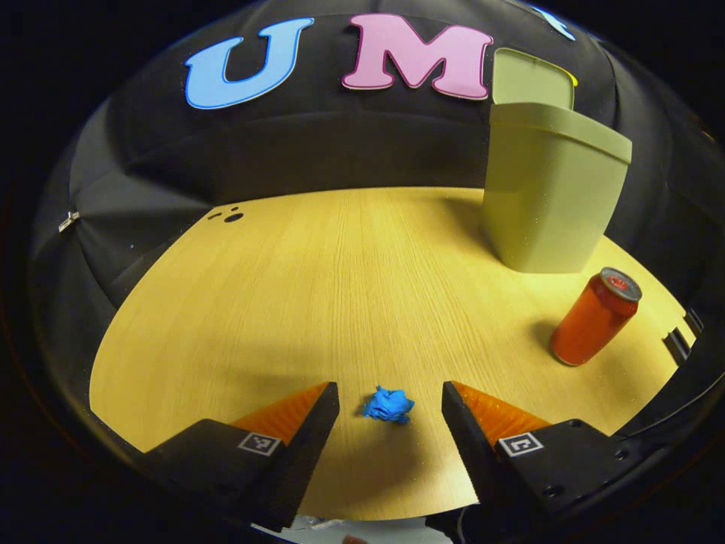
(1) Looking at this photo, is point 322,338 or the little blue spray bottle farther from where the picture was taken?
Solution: I'd need a view that shows the little blue spray bottle, and this one doesn't.
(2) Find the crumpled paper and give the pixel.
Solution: 389,405
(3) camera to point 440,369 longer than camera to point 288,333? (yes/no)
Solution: No
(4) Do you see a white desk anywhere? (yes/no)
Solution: No
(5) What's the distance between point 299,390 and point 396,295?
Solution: approx 16.9 centimeters
